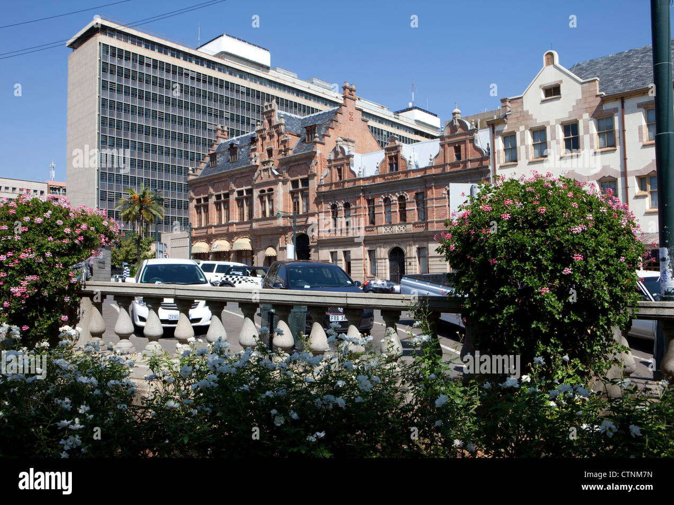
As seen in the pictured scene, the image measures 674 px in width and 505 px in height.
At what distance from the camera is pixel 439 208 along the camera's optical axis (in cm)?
3958

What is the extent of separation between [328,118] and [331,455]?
49705 mm

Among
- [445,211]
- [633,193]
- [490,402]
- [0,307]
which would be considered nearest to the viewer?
[490,402]

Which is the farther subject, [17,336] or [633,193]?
[633,193]

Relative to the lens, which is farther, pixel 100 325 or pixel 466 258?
pixel 100 325

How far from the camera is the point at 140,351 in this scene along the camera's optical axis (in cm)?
899

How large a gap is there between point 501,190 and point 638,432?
2.47 m

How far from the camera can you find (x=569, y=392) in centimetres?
347

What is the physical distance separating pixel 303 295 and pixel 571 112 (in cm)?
3069

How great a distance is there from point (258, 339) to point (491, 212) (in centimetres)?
251

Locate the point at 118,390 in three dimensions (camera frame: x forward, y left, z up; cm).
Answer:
(386, 168, -106)

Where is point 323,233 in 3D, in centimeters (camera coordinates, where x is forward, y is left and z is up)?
(4728, 124, 176)

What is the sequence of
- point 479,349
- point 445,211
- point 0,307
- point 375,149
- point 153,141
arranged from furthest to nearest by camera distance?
point 153,141
point 375,149
point 445,211
point 0,307
point 479,349

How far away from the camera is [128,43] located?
2908 inches

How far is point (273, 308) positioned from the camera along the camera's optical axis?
5.76 meters

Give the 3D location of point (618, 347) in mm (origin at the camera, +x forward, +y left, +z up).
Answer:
(4327, -2415, -818)

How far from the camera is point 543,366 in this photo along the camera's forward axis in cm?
419

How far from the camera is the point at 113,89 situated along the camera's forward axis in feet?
237

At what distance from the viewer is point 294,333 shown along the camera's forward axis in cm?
604

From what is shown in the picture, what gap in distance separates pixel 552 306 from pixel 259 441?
103 inches

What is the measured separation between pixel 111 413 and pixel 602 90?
34.3 metres

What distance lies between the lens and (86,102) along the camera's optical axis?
242 feet

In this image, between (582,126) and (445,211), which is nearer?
(582,126)
